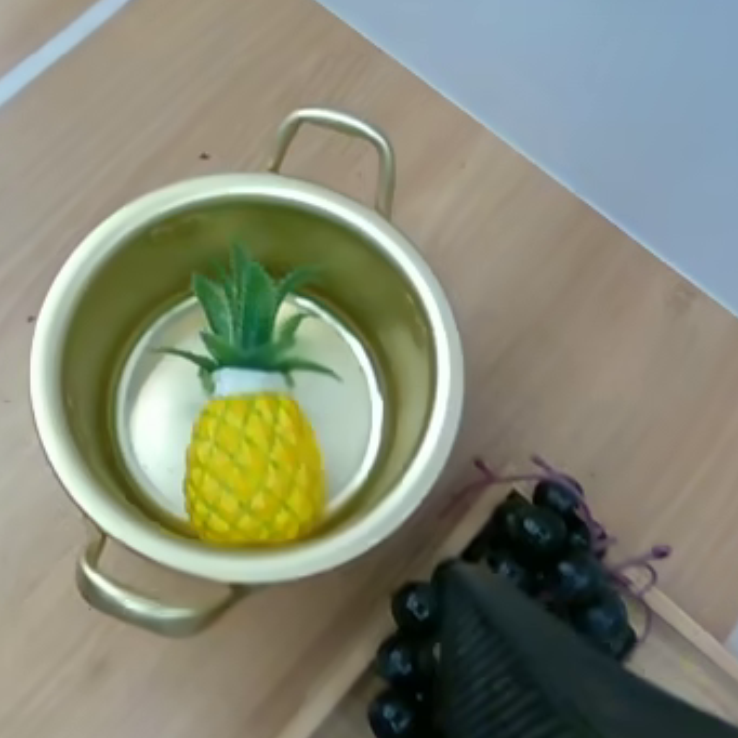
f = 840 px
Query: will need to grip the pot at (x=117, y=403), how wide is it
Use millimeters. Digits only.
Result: 164
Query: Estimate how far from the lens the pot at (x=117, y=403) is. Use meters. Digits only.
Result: 0.369
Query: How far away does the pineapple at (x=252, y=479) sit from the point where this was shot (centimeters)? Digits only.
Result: 32.2
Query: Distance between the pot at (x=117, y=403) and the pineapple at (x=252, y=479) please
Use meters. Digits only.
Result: 0.083
